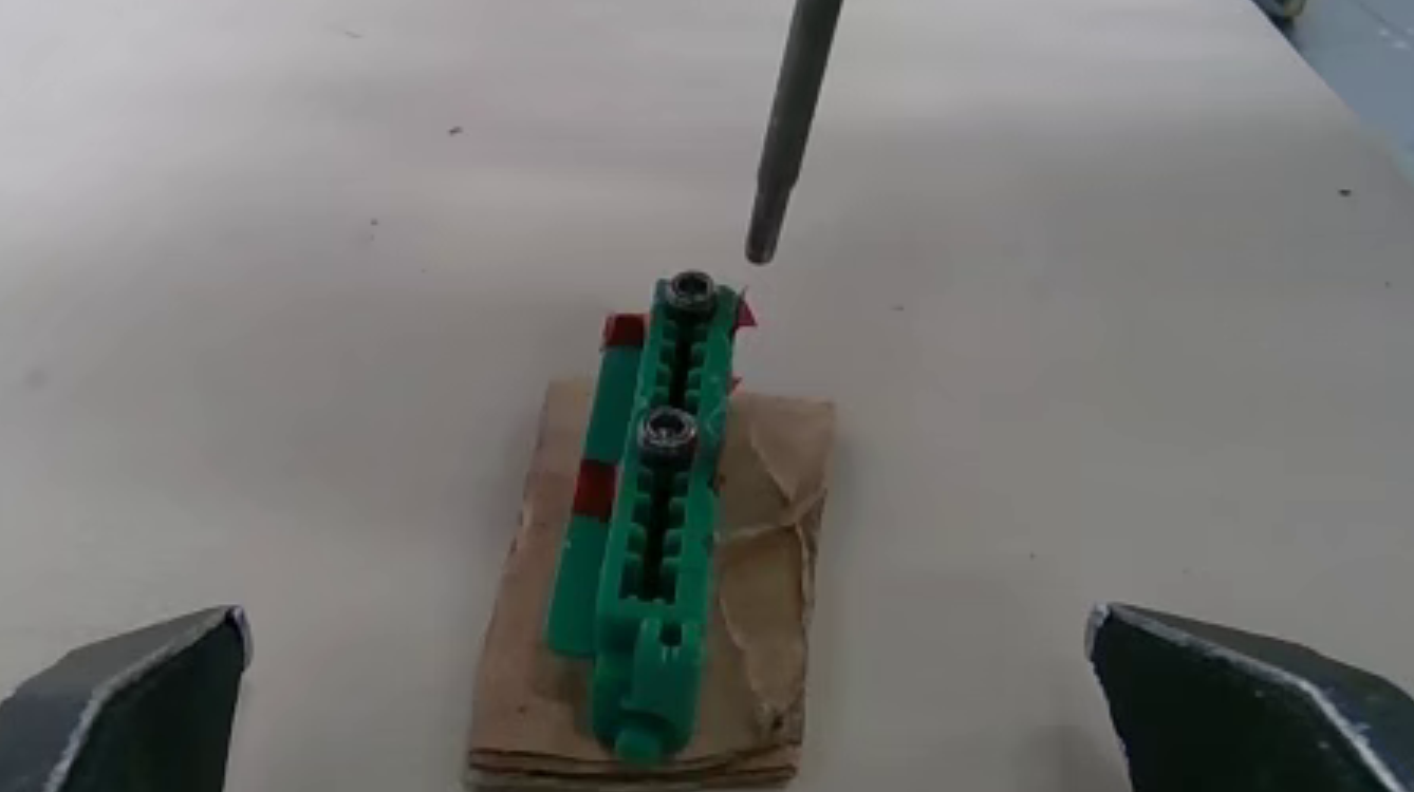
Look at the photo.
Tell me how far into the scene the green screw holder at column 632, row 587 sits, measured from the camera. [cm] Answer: 9.7
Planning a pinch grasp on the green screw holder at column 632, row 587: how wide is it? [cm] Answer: 1.2
